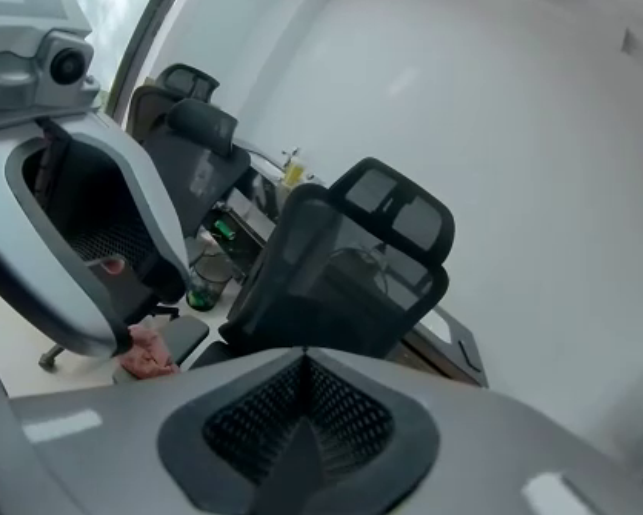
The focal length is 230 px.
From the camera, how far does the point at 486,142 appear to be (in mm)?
946

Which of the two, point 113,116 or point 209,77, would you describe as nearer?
point 209,77

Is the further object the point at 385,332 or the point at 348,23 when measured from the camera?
the point at 348,23

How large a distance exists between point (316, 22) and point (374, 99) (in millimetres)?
862

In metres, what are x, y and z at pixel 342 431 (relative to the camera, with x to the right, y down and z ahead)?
(0.010, 0.075, 0.089)

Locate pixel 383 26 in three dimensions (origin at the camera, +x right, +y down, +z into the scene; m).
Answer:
(0.424, -1.441, 1.039)

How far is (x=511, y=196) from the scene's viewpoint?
0.936 metres

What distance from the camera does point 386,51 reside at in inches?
42.18

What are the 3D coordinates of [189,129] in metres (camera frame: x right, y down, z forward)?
(-0.586, -0.564, 0.846)

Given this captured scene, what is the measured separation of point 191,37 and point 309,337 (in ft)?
6.525

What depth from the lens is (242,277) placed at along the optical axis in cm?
121.1

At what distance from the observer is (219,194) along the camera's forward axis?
2.969ft

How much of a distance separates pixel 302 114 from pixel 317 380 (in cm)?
164.1

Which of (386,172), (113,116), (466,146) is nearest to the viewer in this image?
(386,172)

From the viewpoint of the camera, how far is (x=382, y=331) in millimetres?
641

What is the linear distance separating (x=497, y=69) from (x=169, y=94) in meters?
1.656

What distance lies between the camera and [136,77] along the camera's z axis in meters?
1.142

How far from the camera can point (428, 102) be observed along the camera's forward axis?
3.408ft

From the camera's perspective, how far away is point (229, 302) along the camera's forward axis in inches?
57.04

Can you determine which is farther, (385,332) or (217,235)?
(217,235)

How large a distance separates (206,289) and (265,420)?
1352 mm

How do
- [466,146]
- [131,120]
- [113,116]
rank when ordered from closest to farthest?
[131,120], [466,146], [113,116]

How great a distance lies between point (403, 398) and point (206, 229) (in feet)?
4.713
